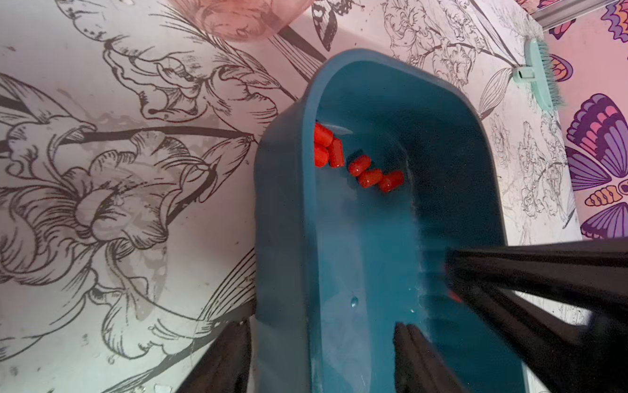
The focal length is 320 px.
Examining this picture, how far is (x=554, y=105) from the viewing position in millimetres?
554

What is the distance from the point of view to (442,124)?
0.209 meters

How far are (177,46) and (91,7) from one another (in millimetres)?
35

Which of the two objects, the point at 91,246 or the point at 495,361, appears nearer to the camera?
the point at 91,246

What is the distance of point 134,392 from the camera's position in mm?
135

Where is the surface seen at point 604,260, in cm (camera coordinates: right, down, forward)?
(12.0, 2.4, 13.0)

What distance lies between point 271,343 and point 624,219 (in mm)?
703

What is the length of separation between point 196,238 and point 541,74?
2.038 ft

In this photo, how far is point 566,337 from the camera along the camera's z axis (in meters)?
0.131

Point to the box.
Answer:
(282, 275)

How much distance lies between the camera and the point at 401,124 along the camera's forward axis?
0.717 feet

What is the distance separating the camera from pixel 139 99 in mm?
141

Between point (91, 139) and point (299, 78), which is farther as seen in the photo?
point (299, 78)

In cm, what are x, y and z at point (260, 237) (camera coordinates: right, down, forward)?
(-2.6, 1.8, 16.0)

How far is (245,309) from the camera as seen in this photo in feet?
0.540

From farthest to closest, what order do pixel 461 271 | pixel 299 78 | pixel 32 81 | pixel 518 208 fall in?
1. pixel 518 208
2. pixel 299 78
3. pixel 461 271
4. pixel 32 81

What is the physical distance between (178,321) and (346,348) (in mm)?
99

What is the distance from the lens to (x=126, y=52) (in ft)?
0.457
